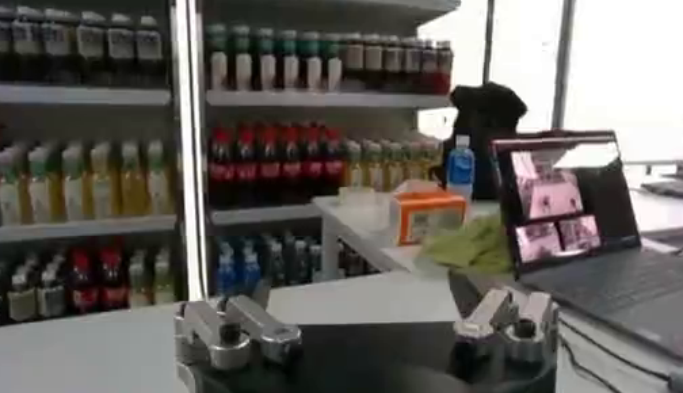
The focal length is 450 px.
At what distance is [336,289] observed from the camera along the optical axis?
0.689m

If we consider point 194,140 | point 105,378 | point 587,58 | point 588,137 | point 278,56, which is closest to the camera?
point 105,378

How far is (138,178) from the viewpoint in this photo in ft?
4.229

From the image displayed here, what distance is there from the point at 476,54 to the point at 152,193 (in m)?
1.688

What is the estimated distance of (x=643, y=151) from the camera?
2917 mm

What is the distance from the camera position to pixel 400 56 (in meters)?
1.528

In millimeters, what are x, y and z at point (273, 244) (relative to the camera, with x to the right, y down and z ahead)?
(-222, 156, 1470)

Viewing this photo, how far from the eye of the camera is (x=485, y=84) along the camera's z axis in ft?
4.698

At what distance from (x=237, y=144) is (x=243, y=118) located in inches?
11.32

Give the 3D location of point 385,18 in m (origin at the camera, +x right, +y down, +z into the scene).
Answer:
(0.172, -0.697, 1.739)

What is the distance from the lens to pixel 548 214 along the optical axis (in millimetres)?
768

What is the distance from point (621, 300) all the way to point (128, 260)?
4.274 feet

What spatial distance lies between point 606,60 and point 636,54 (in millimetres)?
261

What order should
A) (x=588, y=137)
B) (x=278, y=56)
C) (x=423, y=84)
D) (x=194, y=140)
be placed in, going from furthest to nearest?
(x=423, y=84)
(x=278, y=56)
(x=194, y=140)
(x=588, y=137)

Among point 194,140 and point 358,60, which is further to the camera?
point 358,60

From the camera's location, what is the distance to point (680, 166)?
10.091ft

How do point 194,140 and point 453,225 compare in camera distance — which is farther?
point 194,140

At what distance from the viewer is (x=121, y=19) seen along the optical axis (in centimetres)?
125.1

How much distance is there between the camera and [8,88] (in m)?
1.140

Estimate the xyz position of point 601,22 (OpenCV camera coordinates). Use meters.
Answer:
(1.528, -1.024, 2.569)

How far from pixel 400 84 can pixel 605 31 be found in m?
1.803

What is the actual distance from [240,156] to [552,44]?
1.996 metres

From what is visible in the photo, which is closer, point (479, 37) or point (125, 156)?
point (125, 156)
